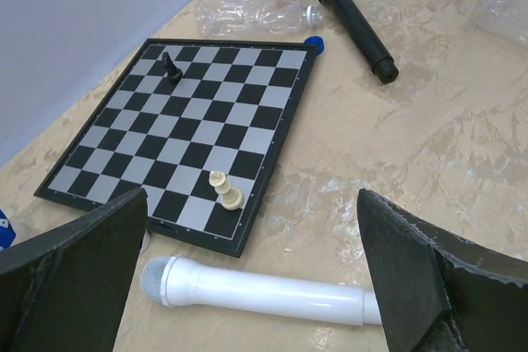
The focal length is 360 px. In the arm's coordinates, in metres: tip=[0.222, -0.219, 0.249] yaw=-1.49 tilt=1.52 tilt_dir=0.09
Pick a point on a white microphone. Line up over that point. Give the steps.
White microphone: at (174, 280)
Going straight down, the gripper lands at: (324, 313)
Error right in the picture ≈ -0.136 m
Error up in the picture ≈ 0.033 m
Picture right, in the arm's axes = (cos(yaw), sin(yaw)) = (cos(-1.49), sin(-1.49)) = (0.081, -0.997)
Picture up, in the arm's axes = (-sin(yaw), cos(yaw)) = (0.997, 0.081)
Move = error right × picture right + error up × picture up = -0.136 × (0.081, -0.997) + 0.033 × (0.997, 0.081) = (0.022, 0.138) m
Goal = tip + move = (0.222, -0.219) + (0.022, 0.138) = (0.244, -0.081) m
Distance to move = √(0.022² + 0.138²) = 0.140 m
Lined up already (within 0.02 m)? 0.140 ≥ 0.02, so no
